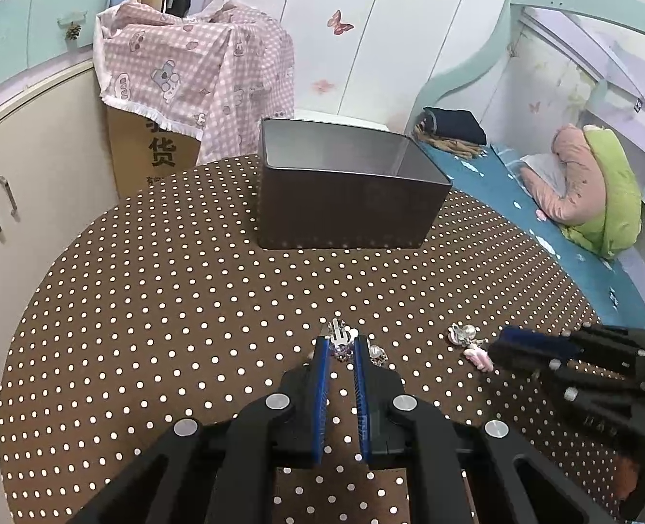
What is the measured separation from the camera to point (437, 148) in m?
1.288

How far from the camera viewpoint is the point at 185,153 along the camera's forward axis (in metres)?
0.825

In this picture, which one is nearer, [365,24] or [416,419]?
[416,419]

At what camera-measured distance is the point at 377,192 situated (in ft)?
0.668

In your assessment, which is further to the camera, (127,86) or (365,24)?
(365,24)

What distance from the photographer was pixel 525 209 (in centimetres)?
109.6

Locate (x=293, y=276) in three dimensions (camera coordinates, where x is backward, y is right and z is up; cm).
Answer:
(-21.0, -2.0, -1.0)

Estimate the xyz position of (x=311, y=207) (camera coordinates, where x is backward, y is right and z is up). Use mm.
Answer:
(-203, -8, 37)

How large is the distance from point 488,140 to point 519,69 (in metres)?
0.517

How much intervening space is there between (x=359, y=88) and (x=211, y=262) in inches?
58.62

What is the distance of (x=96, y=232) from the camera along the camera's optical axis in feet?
0.651

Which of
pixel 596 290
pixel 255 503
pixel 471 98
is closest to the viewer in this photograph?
pixel 255 503

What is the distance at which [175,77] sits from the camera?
24.22 inches

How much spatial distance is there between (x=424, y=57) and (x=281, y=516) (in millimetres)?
1700

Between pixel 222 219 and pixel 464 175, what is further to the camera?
pixel 464 175

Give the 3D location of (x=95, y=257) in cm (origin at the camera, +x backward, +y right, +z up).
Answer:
(-18.3, -17.6, 0.5)

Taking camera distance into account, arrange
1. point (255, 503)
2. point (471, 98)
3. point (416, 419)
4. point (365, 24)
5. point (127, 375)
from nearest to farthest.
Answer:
point (255, 503) → point (416, 419) → point (127, 375) → point (365, 24) → point (471, 98)

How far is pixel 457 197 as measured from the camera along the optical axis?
0.351 m

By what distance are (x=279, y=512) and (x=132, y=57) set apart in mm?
983

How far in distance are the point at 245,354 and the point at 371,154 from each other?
0.720 ft

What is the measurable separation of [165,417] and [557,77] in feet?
7.118

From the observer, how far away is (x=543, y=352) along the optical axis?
0.480 feet

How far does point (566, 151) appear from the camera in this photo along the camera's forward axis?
1.045m
